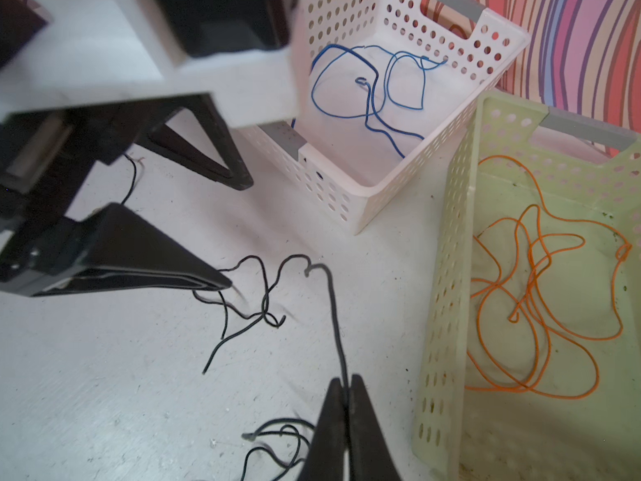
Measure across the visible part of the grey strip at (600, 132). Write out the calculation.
Actual size: about 7.9 cm
Edge pixels: (546, 116), (633, 143)
Size in the image = sqrt((633 - 546)^2 + (143 - 116)^2) = 91 px
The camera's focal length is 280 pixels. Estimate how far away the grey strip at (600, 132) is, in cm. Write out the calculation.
Depth = focal length * actual size / size in the image = 280 * 7.9 / 91 = 24.3 cm
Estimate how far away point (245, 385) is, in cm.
20.8
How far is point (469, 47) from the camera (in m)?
0.345
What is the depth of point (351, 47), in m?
0.389
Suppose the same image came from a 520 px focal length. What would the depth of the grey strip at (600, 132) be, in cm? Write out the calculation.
Depth = focal length * actual size / size in the image = 520 * 7.9 / 91 = 45.1 cm
